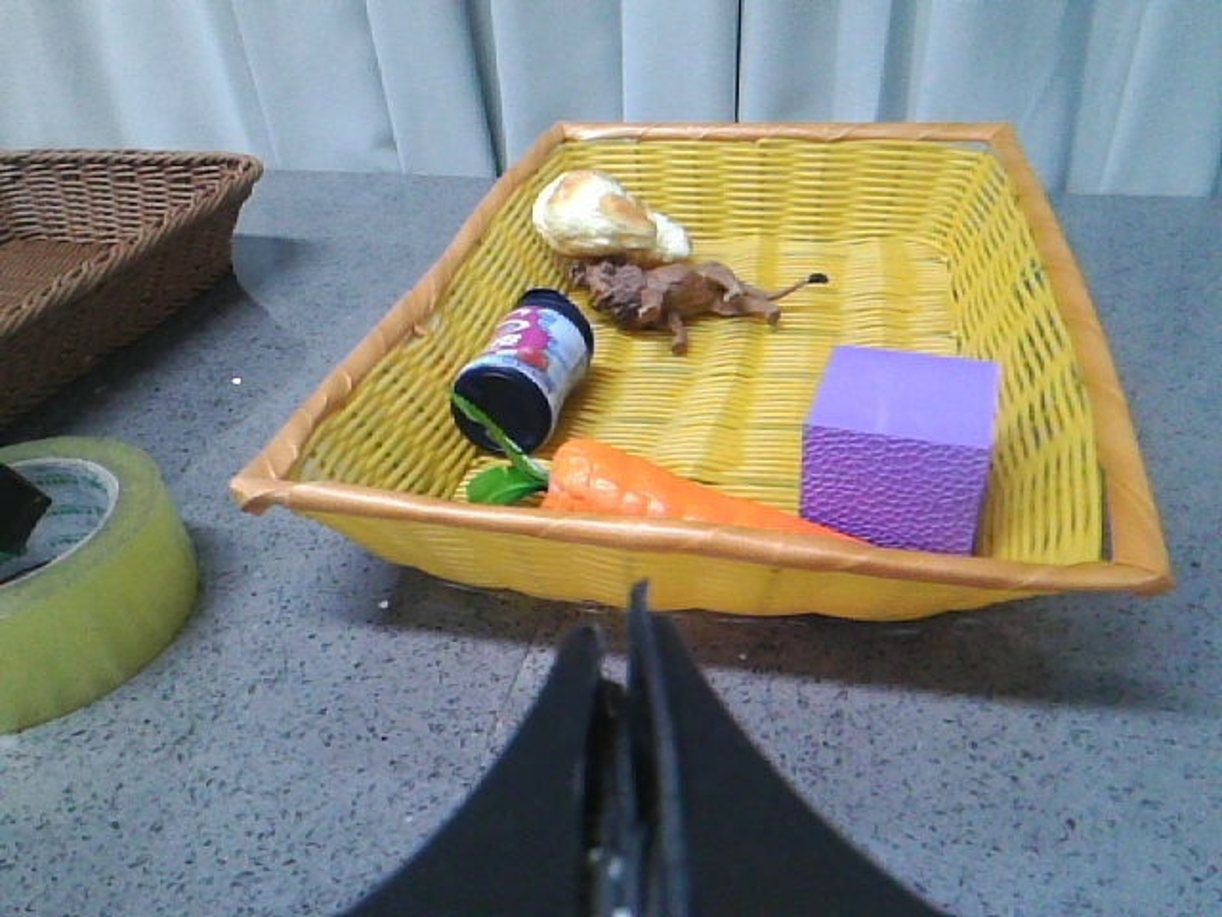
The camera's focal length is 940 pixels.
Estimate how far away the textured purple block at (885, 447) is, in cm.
29.5
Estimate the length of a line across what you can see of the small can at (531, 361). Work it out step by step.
Real size ≈ 4.5 cm
Edge pixels: (495, 332), (569, 392)
Size in pixels = √((569 − 495)² + (392 − 332)²) = 95 px
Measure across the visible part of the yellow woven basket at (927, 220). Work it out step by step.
Real size ≈ 29.8 cm
Edge pixels: (333, 371), (1114, 371)
Size in pixels = 1114 − 333 = 781 px
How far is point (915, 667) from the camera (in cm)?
32.3
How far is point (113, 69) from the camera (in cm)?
81.3
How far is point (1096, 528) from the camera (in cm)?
29.0
